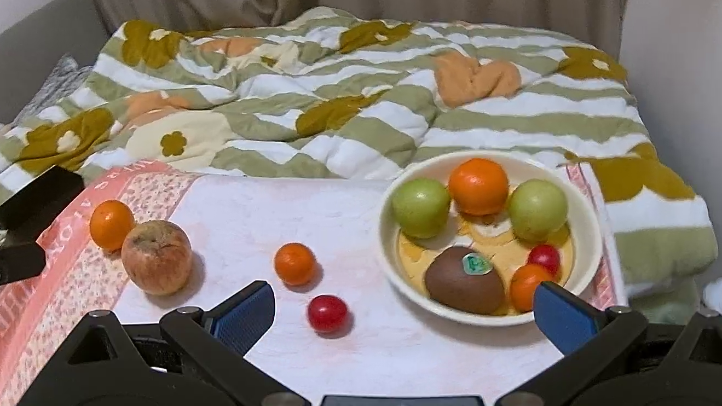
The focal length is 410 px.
Determine the physical width of the small mandarin at (295,264). Give it in m. Round it. 0.04 meters.
Looking at this photo, is the pink-white cloth at (264,208) or the small mandarin at (295,264) farther from where the picture was taken? The pink-white cloth.
For the log: distance between the cream bowl at (587,260) and the pink-white cloth at (264,208), in m? Round it. 0.32 meters.
